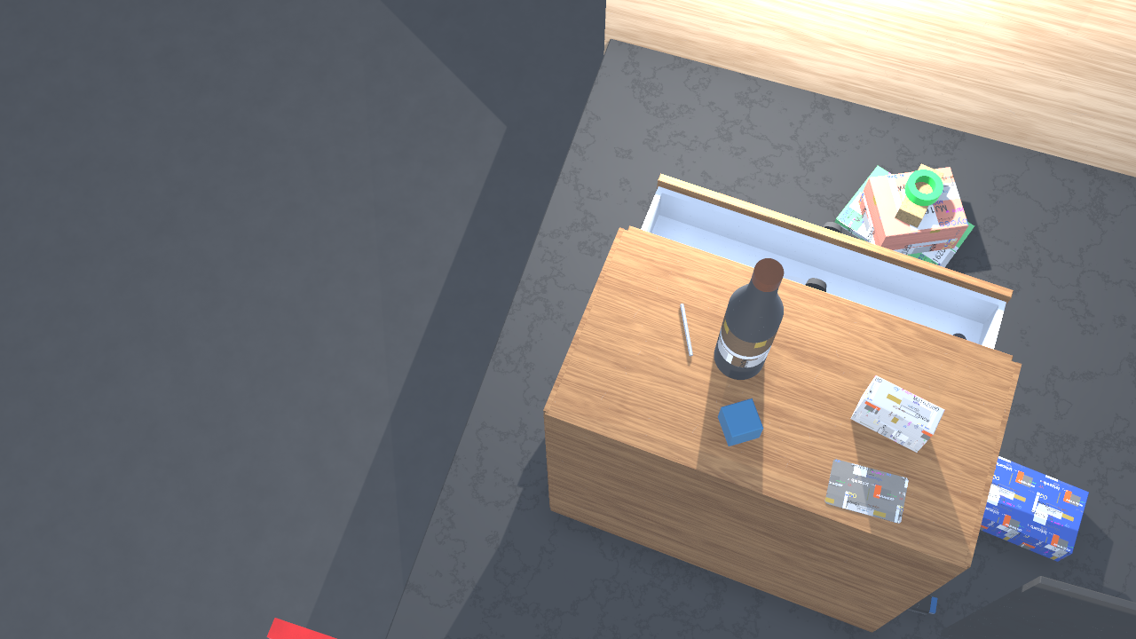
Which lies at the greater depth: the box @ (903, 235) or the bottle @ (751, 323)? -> box
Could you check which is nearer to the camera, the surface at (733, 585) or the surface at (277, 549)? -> surface at (733, 585)
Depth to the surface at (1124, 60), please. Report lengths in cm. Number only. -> 178
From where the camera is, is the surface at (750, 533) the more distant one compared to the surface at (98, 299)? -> nope
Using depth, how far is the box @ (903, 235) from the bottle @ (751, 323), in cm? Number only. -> 71
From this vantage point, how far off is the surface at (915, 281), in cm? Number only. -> 158
